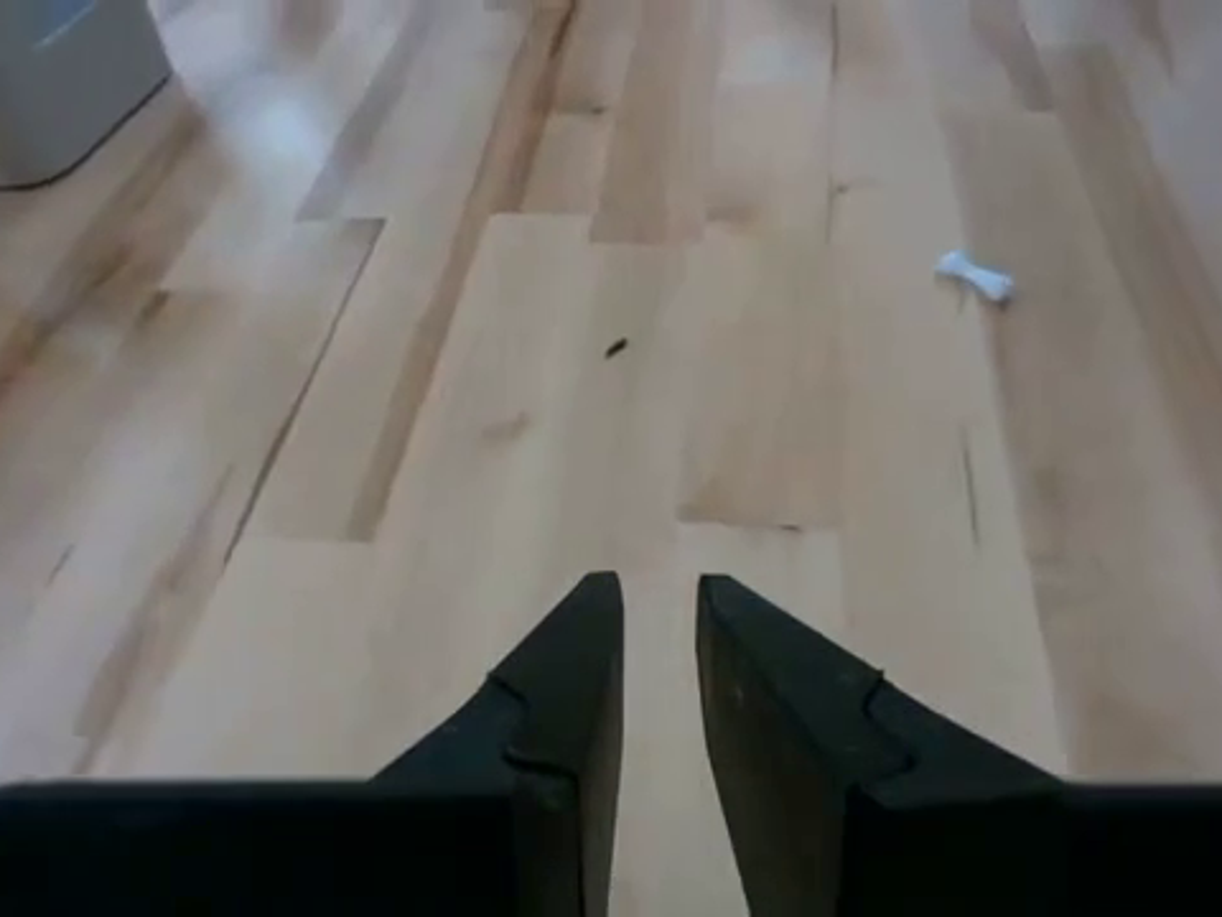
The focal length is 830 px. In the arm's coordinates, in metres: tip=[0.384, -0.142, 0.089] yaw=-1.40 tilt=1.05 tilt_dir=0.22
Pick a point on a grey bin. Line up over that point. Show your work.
Grey bin: at (8, 77)
Where the gripper would land: (670, 828)
Offset right in the picture ≈ -0.270 m
Offset up in the picture ≈ 0.309 m
Picture right, in the arm's axes = (cos(yaw), sin(yaw)) = (cos(-1.40), sin(-1.40)) = (0.170, -0.985)
Picture up, in the arm's axes = (-sin(yaw), cos(yaw)) = (0.985, 0.170)
Move = offset right * picture right + offset up * picture up = -0.270 * (0.170, -0.985) + 0.309 * (0.985, 0.170) = (0.258, 0.318) m
Target = tip + move = (0.384, -0.142) + (0.258, 0.318) = (0.642, 0.176) m
Length of the move = sqrt(0.258^2 + 0.318^2) = 0.409 m
Lined up before the move (within 0.02 m)? 0.409 >= 0.02, so no
